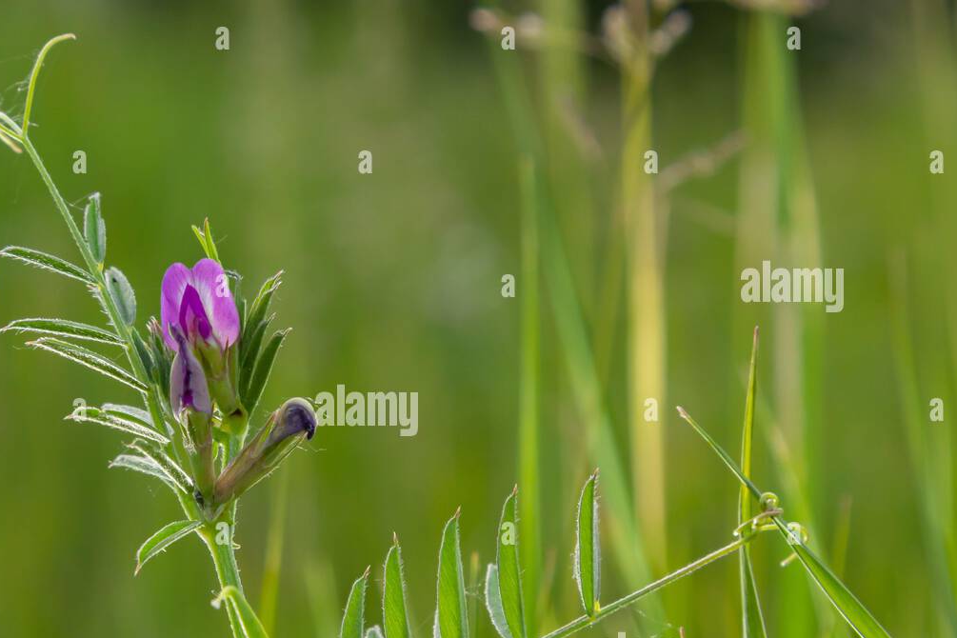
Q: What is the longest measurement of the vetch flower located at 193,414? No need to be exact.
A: 2 centimeters.
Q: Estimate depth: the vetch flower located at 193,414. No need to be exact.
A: 21 centimeters.
